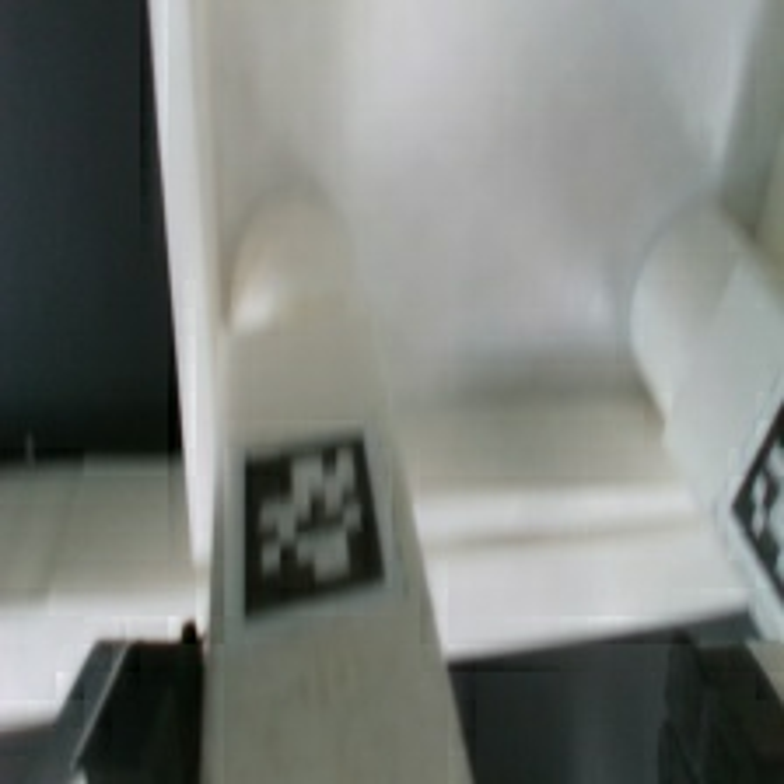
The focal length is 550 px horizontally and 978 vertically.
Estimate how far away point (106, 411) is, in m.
0.152
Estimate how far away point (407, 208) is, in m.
0.149
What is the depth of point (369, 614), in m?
0.080
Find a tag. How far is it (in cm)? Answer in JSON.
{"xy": [316, 512], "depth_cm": 8.9}
